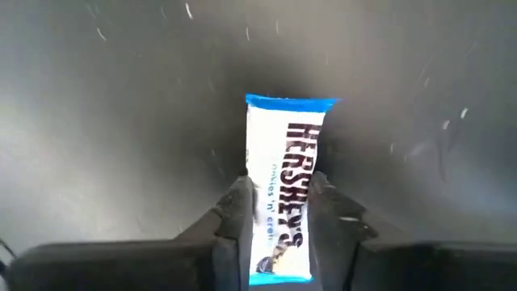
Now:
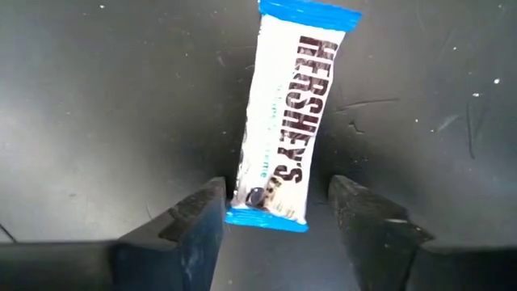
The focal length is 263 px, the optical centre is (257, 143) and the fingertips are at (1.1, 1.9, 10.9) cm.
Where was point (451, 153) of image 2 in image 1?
[423, 176]
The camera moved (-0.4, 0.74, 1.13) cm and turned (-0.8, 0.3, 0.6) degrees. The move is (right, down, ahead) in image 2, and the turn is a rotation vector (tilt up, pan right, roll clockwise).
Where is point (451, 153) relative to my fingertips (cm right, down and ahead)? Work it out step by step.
Match in image 1: (423, 176)
Lens distortion: small
Without the rotation = (423, 176) rotated by (0.8, -0.3, -0.6) degrees = (421, 170)
Parallax in x = 421 - 451 = -30 px
Pixels from centre = 421 - 257 = 164 px
Depth = (focal length * move right - pixels from centre * move ahead) / parallax = (263 * (-0.4) - 164 * 1.13) / (-30) = (-105.2 - 185.32) / (-30) = -290.52 / (-30) = 9.7 cm
Right of the camera = (x - centre x) * depth / focal length = (451 - 257) * 9.7 / 263 = 7.2 cm
Down from the camera = (y - centre y) * depth / focal length = (153 - 143) * 9.7 / 263 = 0.4 cm
Offset = (right, down, depth) - fingertips = (7.2, 0.4, 9.7) - (1.1, 1.9, 10.9) = (6.1, -1.5, -1.2) cm
Between the fingers? no
